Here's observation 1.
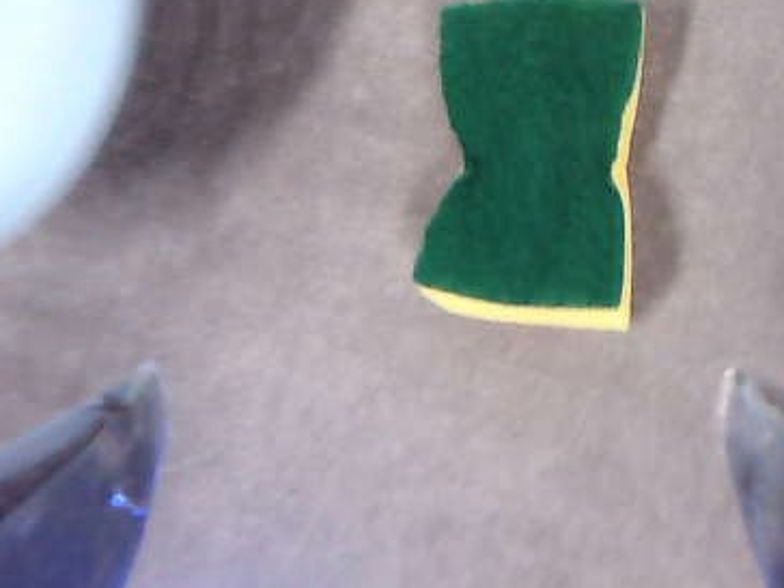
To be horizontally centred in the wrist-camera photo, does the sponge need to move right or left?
left
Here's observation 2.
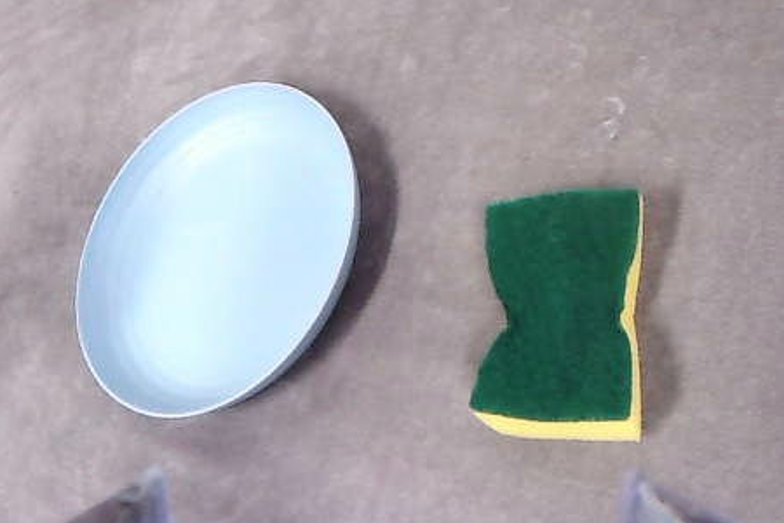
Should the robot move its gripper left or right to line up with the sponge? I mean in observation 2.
right
